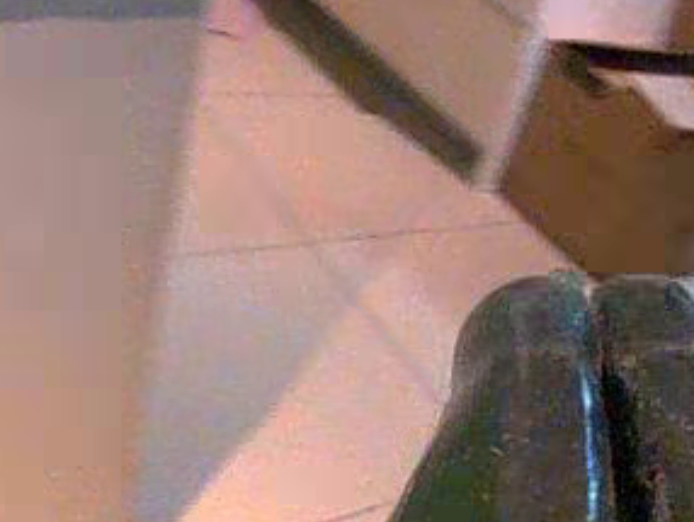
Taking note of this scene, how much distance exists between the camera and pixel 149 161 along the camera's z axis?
2.308 feet

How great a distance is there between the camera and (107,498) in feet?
2.924

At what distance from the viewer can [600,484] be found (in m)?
0.063

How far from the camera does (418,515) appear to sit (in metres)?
0.064

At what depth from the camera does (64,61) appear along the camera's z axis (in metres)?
0.630

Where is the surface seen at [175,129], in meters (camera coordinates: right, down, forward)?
(-0.113, -0.089, 0.696)

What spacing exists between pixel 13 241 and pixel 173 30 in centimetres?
17.9

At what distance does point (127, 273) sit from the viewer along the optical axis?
2.483ft

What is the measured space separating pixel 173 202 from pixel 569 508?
69.1 centimetres

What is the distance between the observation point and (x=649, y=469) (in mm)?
64

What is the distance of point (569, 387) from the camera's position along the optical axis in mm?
71

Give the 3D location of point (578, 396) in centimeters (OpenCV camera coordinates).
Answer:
(1.7, 1.0, 7.0)

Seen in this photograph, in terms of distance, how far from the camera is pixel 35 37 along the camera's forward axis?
0.614 meters

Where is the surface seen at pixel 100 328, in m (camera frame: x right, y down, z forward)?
(-0.181, 0.052, 0.777)

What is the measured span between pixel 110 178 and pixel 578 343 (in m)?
0.649
